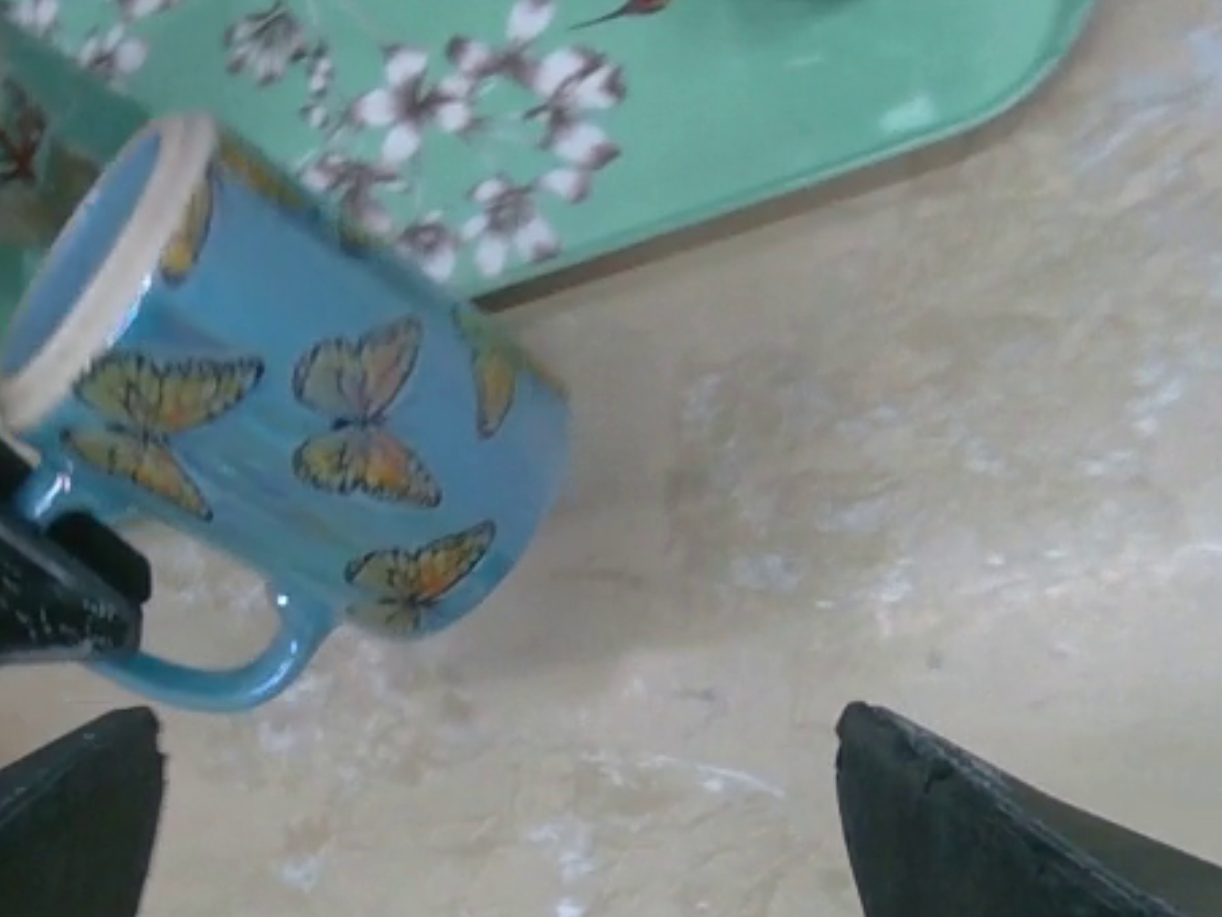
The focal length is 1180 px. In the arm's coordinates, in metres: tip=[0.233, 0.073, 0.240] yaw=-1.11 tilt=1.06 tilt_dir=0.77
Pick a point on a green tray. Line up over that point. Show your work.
Green tray: pixel (573, 133)
Spot straight below the gripper: (870, 789)
Gap right in the picture: about -0.082 m
Gap up in the picture: about 0.223 m
Picture right, in the arm's axes = (cos(yaw), sin(yaw)) = (cos(-1.11), sin(-1.11)) = (0.445, -0.896)
Picture up, in the arm's axes = (-sin(yaw), cos(yaw)) = (0.896, 0.445)
Move = gap right * picture right + gap up * picture up = -0.082 * (0.445, -0.896) + 0.223 * (0.896, 0.445) = (0.163, 0.173) m
New position = tip + move = (0.233, 0.073) + (0.163, 0.173) = (0.396, 0.246) m
Length of the move = sqrt(0.163^2 + 0.173^2) = 0.238 m
Lined up already (within 0.02 m)? 0.238 >= 0.02, so no
